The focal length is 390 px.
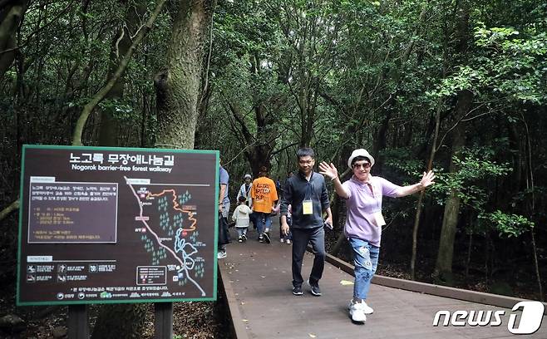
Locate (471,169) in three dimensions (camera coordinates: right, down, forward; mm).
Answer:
(3964, 8, 7750)

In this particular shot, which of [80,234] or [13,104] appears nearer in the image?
[80,234]

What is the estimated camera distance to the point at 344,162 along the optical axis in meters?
16.1

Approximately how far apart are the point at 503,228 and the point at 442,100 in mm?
3168

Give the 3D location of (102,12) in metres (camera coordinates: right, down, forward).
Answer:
(-3.27, -3.01, 7.42)

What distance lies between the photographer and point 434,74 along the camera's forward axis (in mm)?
9234

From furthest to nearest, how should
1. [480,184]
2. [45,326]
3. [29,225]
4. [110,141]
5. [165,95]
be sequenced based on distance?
1. [480,184]
2. [110,141]
3. [45,326]
4. [165,95]
5. [29,225]

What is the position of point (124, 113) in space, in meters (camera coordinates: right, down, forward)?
(-2.79, -1.05, 7.25)

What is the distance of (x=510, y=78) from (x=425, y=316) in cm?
470

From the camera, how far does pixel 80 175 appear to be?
3006mm

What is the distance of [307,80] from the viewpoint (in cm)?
1121

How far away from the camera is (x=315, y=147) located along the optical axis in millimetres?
15758

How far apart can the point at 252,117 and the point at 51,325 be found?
13609mm

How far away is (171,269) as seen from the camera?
315 centimetres

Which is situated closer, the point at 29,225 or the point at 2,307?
the point at 29,225

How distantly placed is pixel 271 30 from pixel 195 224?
8.14 meters

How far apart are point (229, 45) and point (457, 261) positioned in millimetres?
9858

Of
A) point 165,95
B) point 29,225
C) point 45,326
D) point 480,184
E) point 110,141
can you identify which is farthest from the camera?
point 480,184

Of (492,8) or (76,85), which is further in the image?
(76,85)

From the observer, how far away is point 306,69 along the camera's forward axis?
36.5ft

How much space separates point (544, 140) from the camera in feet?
31.8

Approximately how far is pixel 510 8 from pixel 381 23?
2.59 metres

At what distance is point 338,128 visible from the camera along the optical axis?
12352mm
